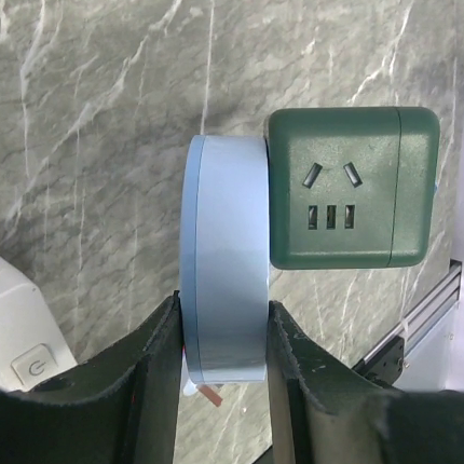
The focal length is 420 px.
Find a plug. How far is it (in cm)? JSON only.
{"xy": [351, 169], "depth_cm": 13.8}
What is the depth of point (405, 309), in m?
0.57
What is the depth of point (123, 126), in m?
0.23
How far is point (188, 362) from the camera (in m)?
0.14
